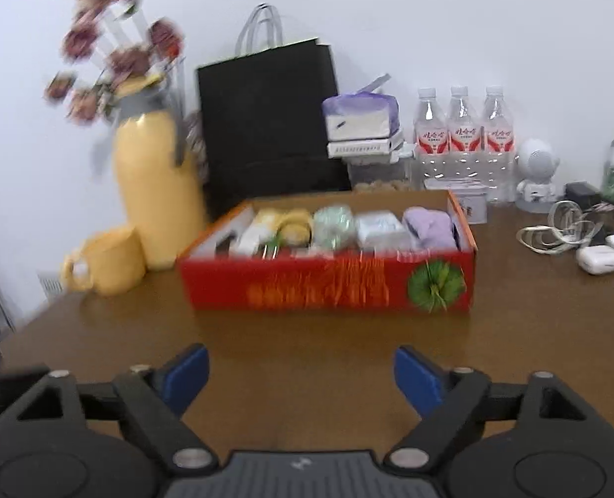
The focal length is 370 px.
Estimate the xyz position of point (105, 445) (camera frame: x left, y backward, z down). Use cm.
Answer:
(3.7, -5.3, 3.6)

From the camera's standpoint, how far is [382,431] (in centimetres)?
21.9

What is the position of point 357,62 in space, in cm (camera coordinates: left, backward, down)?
(-9.4, -62.0, -34.8)

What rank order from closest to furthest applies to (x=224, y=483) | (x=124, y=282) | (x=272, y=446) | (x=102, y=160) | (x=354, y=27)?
(x=224, y=483) < (x=272, y=446) < (x=124, y=282) < (x=354, y=27) < (x=102, y=160)

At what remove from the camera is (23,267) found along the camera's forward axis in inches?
45.99

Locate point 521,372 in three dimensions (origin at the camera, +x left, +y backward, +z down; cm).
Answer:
(-16.4, -23.6, 9.4)

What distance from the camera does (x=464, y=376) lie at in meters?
0.087

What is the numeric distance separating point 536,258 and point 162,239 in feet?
1.763

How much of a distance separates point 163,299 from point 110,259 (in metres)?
0.133

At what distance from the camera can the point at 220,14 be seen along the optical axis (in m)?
0.634

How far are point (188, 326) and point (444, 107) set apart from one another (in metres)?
0.561

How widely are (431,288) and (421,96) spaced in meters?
0.423

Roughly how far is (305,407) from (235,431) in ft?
0.178

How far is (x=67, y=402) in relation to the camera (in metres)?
0.065

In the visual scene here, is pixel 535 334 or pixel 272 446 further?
pixel 535 334

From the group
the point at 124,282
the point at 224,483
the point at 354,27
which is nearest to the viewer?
the point at 224,483

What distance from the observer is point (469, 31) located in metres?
0.537

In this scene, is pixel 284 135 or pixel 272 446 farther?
pixel 284 135

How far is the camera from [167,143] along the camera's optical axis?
1.710 ft

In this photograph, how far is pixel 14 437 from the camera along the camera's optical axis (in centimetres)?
4.7

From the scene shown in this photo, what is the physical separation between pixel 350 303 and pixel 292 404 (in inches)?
5.20

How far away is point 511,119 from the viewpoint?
1.839 ft

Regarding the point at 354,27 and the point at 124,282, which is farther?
the point at 354,27
